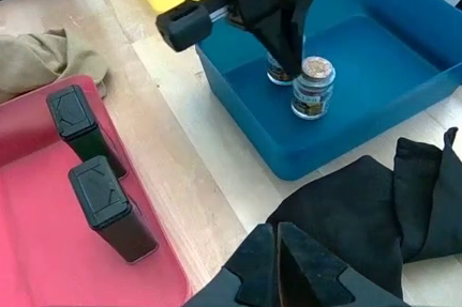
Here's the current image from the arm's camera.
Would turning the camera to the left make the pink tray at 3,255 drift toward the edge of the frame?

no

To drag the blue tray at 405,46 toward the centre of the photo, which way should it be pulled, left or right?

left

